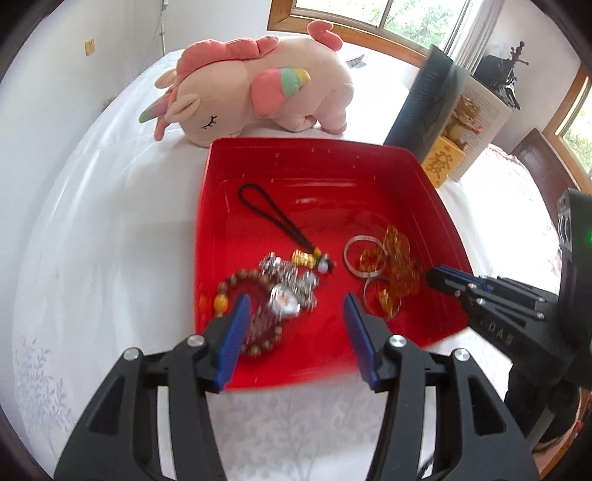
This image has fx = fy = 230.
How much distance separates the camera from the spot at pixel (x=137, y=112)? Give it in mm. I'd estimate 337 millimeters.
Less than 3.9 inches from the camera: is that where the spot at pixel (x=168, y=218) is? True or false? false
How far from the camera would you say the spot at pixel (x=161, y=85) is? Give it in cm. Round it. That's 22 centimeters.
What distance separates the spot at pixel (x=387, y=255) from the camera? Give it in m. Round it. I'd say 0.24 meters.
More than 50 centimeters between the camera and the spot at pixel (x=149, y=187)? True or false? false
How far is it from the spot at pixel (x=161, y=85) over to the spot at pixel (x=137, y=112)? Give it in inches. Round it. Best guess: 8 inches.
